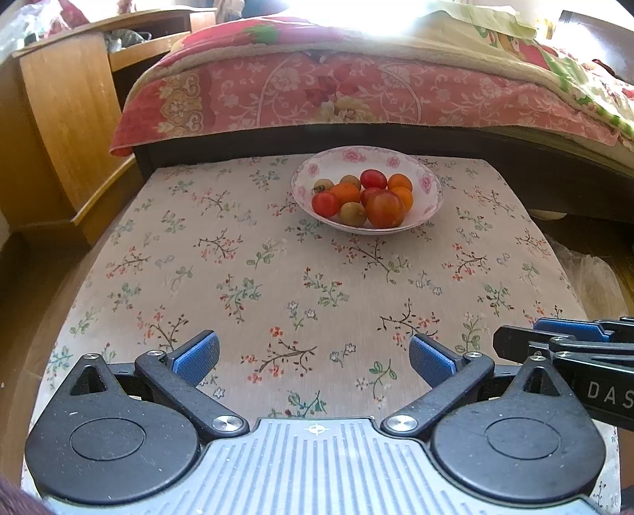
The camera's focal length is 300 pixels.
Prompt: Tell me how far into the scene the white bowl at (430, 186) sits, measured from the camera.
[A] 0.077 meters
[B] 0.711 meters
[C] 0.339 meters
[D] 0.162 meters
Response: [C]

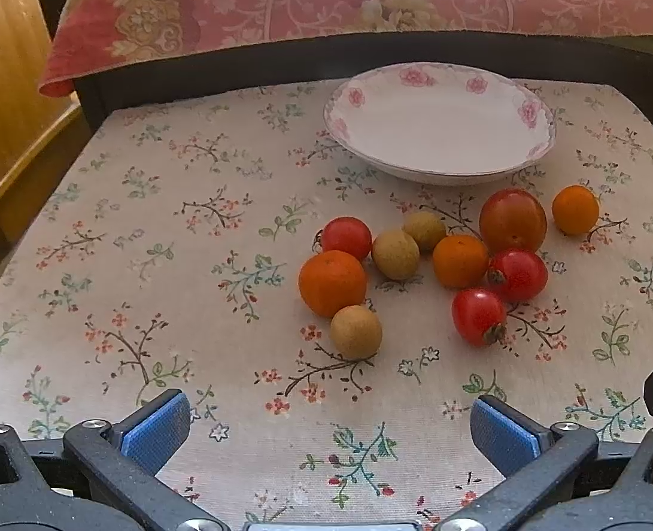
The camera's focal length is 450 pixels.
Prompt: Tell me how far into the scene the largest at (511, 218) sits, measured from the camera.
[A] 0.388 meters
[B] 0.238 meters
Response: [B]

